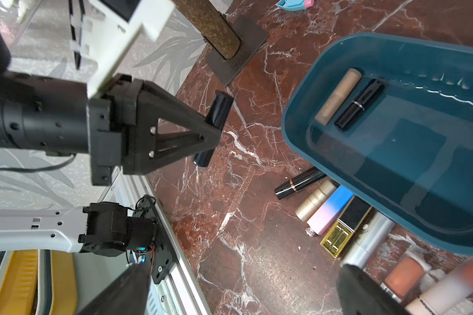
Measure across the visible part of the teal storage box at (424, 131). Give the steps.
Actual span ≈ 17.8 cm
Endpoints: (410, 231), (438, 42)
Apparent span = √((438 − 410)² + (231 − 42)²) = 191 px
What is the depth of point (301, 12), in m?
0.44
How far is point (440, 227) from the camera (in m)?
0.22
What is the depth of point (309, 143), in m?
0.34
